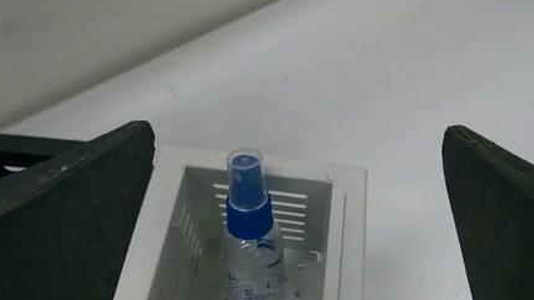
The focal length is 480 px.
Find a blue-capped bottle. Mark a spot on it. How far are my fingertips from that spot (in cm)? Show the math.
Where the fingertips would meet: at (294, 133), depth ≈ 14.9 cm
Blue-capped bottle: at (252, 240), depth ≈ 22.8 cm
Forward = object depth − fingertip depth = 22.8 − 14.9 = 7.9 cm
Right of the fingertips ≈ -2.3 cm
Down from the fingertips ≈ 6.0 cm
Straight-line distance = √(forward² + right² + down²) = √(7.9² + (-2.3)² + 6.0²) = 10.2 cm
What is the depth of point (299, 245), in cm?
29.7
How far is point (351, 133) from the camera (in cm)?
40.5
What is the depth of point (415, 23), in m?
0.486
